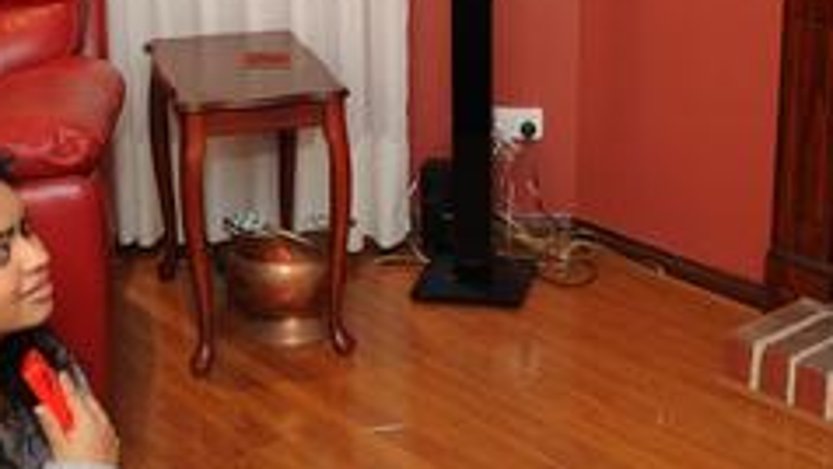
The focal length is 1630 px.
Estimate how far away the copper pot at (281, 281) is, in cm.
342.0
